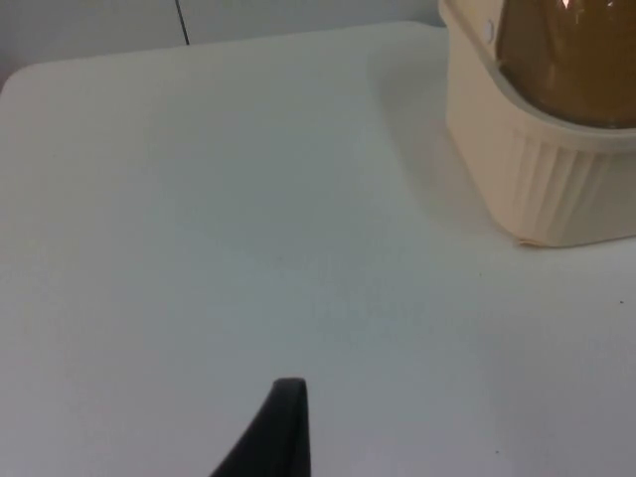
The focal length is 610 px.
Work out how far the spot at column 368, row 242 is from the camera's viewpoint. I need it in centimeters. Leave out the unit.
51.1
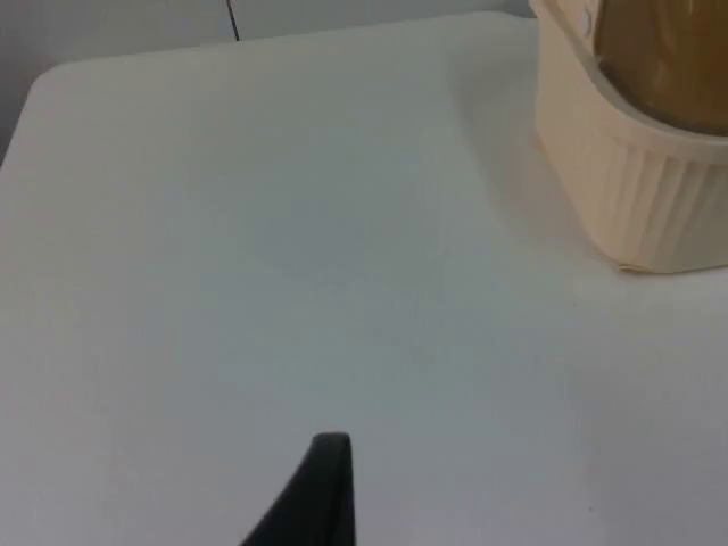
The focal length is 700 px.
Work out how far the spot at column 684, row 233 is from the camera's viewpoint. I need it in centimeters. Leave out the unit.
45.5
